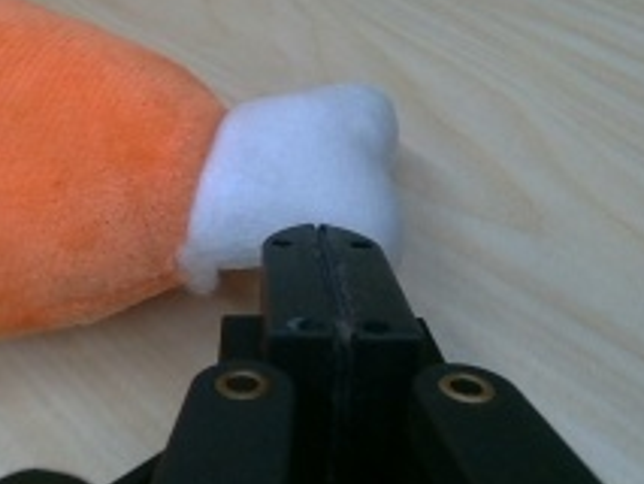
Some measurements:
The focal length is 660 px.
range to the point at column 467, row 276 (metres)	0.145
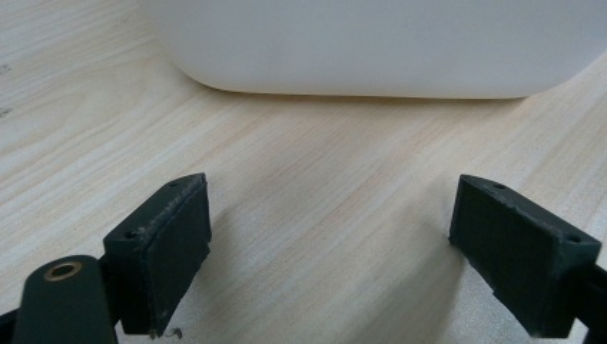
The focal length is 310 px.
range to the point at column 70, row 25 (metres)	0.184
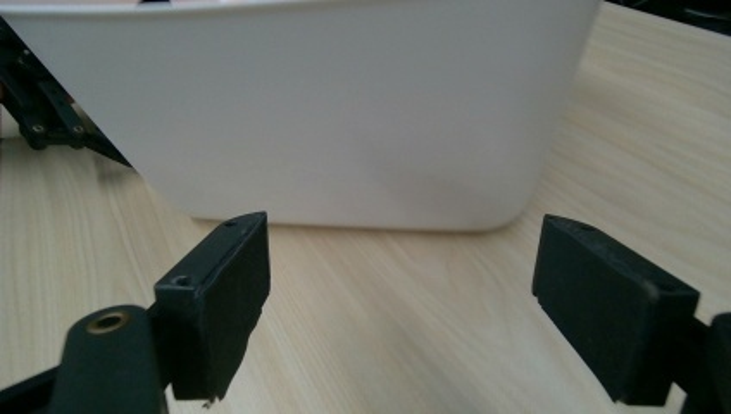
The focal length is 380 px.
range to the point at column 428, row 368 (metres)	0.183
